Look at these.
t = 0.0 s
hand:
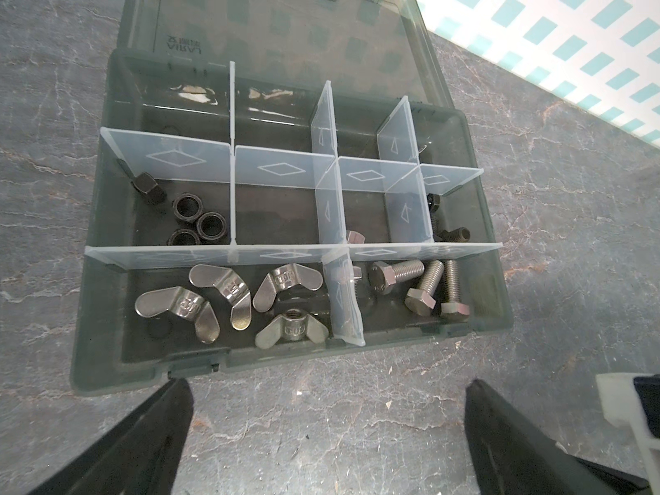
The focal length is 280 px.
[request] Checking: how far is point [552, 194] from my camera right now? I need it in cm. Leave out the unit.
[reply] 37.4
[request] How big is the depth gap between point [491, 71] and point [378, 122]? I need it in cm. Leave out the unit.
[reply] 12.2
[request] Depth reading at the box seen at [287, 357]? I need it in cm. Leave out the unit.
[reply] 16.9
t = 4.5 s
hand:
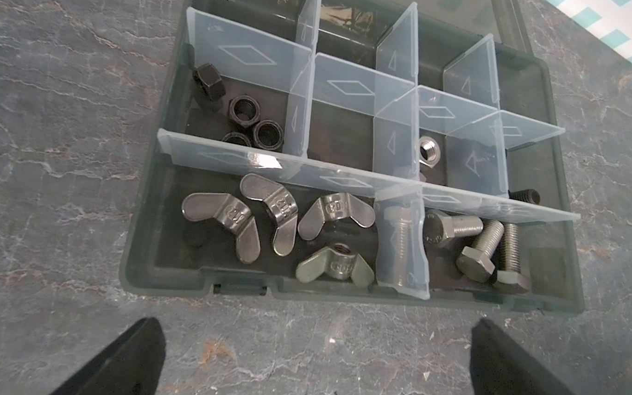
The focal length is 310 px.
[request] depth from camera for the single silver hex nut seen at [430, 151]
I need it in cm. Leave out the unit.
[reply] 25.6
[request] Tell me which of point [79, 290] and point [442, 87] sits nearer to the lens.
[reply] point [79, 290]
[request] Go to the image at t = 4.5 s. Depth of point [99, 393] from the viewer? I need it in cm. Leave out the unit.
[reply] 7.8
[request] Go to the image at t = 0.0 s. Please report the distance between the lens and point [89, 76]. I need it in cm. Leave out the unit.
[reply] 21.2
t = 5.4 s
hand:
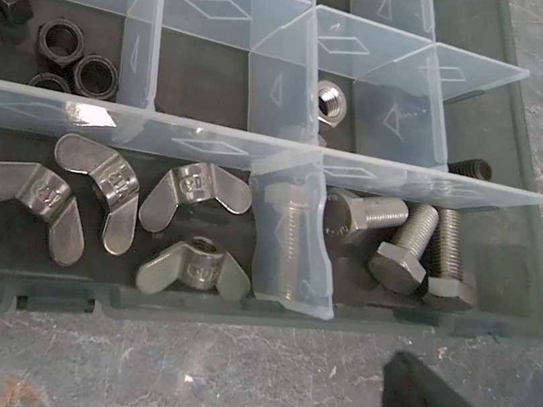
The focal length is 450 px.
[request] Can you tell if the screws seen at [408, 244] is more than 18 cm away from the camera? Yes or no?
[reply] yes
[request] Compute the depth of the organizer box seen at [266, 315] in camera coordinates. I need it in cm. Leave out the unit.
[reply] 18.5
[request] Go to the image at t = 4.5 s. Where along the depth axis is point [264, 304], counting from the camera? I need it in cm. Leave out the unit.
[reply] 20.4
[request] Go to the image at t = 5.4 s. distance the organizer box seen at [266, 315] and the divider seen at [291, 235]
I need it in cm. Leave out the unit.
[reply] 3.6
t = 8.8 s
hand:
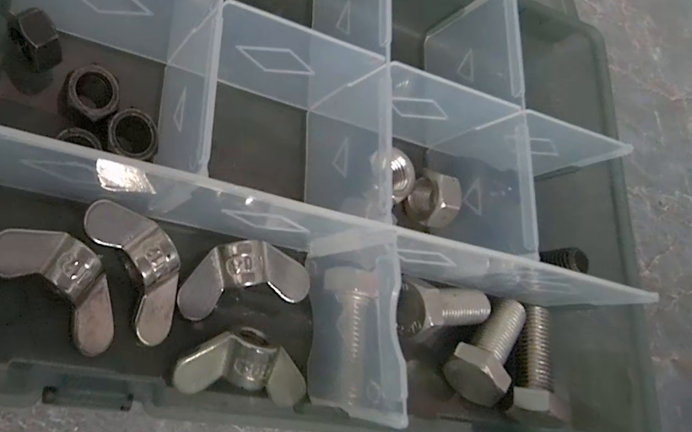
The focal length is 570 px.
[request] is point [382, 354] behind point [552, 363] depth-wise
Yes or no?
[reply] no
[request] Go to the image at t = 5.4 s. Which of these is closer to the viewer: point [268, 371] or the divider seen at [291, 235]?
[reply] divider seen at [291, 235]
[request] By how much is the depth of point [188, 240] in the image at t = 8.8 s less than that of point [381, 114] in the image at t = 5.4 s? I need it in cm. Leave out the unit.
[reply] 5.1
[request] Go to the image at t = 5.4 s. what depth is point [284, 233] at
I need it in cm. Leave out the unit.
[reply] 21.0
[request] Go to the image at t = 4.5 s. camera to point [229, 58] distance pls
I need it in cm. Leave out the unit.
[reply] 19.1
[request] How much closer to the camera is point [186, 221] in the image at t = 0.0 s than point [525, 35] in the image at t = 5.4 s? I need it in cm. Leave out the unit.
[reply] 20.2
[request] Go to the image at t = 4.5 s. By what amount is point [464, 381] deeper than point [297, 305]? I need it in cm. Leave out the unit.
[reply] 3.5
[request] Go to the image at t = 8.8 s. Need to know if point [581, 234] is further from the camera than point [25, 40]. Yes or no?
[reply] yes
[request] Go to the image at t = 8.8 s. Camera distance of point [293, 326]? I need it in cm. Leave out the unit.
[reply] 24.1
